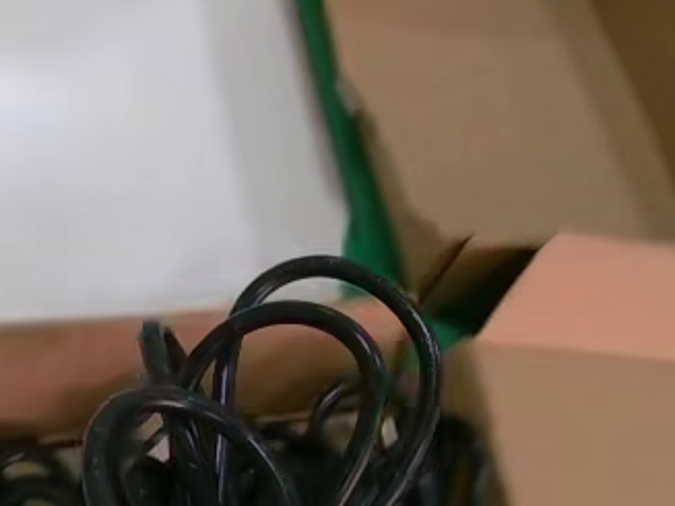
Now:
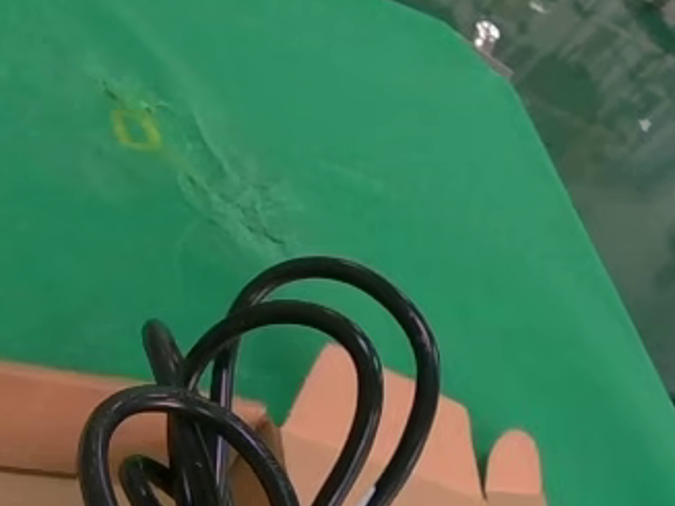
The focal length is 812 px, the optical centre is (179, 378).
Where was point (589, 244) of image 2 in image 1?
out of view
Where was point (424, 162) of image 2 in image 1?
out of view
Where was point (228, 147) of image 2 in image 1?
out of view
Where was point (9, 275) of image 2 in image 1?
out of view
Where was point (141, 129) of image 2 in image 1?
out of view
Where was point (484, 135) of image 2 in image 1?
out of view
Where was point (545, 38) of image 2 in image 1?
out of view
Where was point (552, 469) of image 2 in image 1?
out of view
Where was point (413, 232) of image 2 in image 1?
out of view
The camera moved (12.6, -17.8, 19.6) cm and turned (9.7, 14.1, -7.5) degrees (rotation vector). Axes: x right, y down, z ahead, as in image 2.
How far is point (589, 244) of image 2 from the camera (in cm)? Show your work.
In image 1: out of view, so can't triangulate
Depth by eye: about 67.8 cm
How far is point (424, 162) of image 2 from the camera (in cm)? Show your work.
In image 1: out of view, so can't triangulate
Depth by eye: about 63.6 cm
